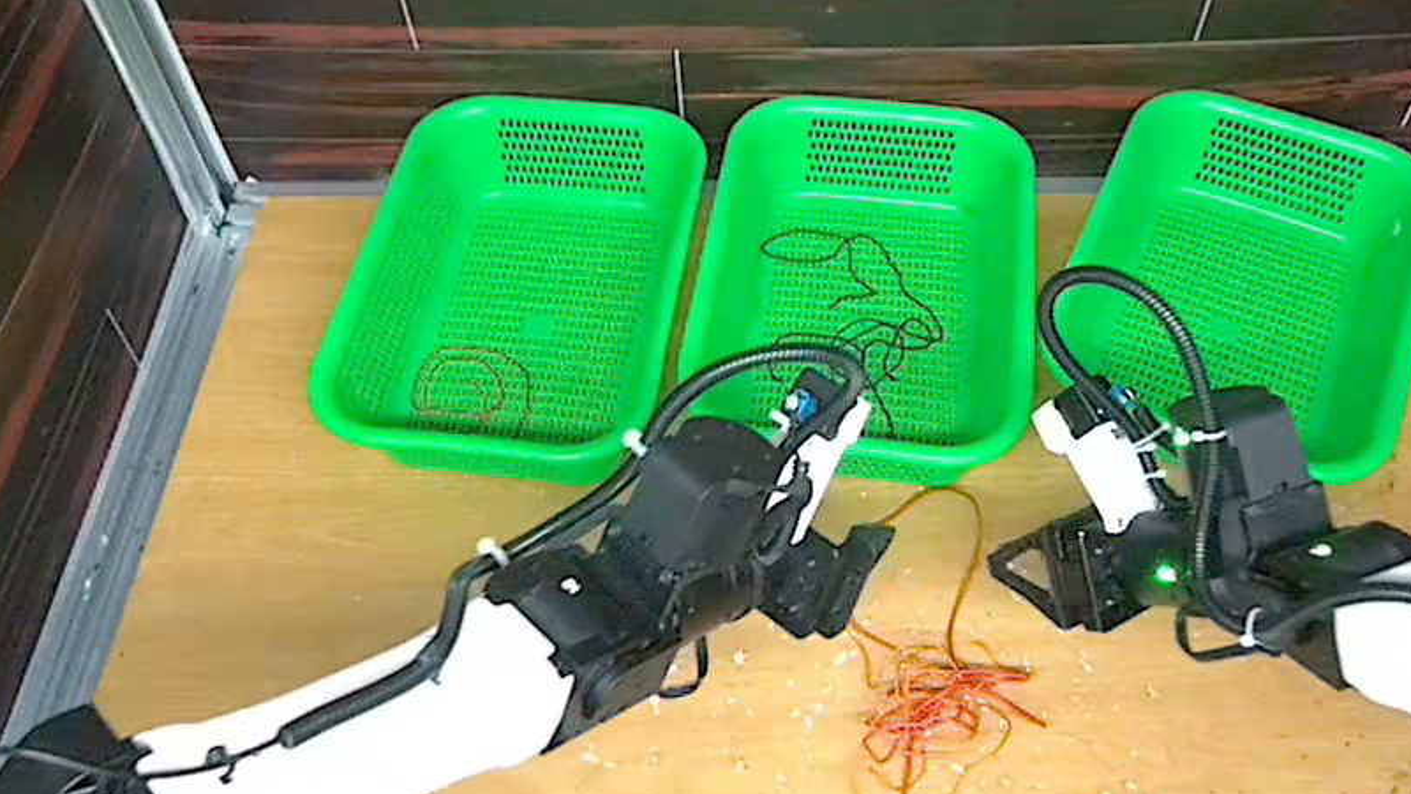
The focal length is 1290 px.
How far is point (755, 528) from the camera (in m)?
0.647
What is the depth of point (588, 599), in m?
0.626
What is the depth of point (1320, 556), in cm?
65.4
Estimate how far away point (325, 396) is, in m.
0.973
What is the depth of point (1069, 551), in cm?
77.6
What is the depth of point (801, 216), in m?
1.192
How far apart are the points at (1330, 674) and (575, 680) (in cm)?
36.7
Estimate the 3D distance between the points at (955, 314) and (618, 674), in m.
0.587
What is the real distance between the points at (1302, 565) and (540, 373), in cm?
63.4
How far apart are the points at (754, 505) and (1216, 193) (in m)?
0.732
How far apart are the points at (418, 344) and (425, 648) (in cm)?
59.1
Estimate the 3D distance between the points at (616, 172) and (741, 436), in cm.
56.7
